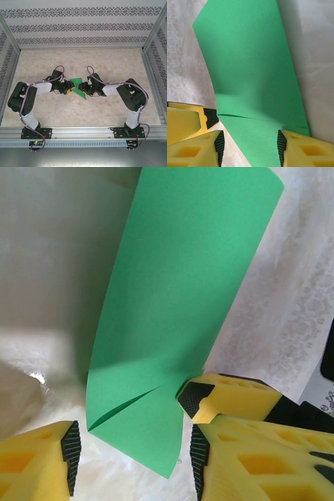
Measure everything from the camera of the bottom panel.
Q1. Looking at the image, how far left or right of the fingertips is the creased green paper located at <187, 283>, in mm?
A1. Just about 23 millimeters to the right.

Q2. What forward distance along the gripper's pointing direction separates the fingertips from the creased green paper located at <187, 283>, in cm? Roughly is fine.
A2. 5 centimeters from the fingertips.

